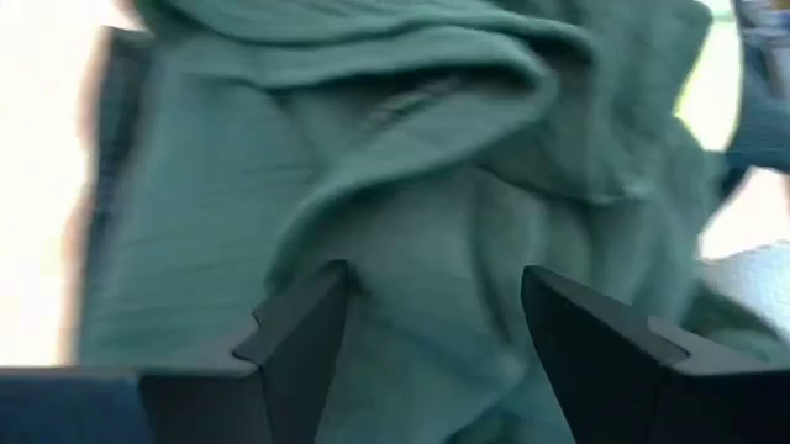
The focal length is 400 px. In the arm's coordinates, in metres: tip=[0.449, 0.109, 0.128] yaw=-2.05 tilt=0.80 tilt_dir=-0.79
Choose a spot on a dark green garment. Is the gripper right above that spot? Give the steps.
Dark green garment: pixel (431, 222)
Where the gripper would land: (431, 291)
Offset right in the picture ≈ -0.002 m
Offset up in the picture ≈ 0.017 m
Picture right, in the arm's axes = (cos(yaw), sin(yaw)) = (cos(-2.05), sin(-2.05)) = (-0.461, -0.887)
Picture up, in the arm's axes = (-sin(yaw), cos(yaw)) = (0.887, -0.461)
Move = offset right × picture right + offset up × picture up = -0.002 × (-0.461, -0.887) + 0.017 × (0.887, -0.461) = (0.016, -0.006) m
Target = tip + move = (0.449, 0.109) + (0.016, -0.006) = (0.465, 0.103) m
Length of the move = √(0.016² + (-0.006)²) = 0.017 m
Lined up (within 0.02 m)? 0.017 < 0.02, so yes
